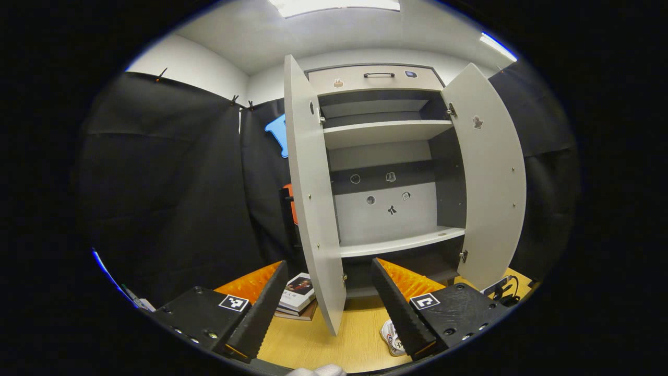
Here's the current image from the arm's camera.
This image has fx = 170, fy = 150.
What distance separates pixel [361, 306] from the camera (mm)? No need to be exact. Leave out the unit.
515
What distance separates pixel [454, 102] from the camera (mm)? No need to be exact. Leave out the unit.
389
What distance separates pixel [342, 175] from the camera (mm)? No need to be exact. Leave out the unit.
714
What distance separates pixel [317, 274] from the camera (mm)? No need to be exact. Leave out the unit.
241
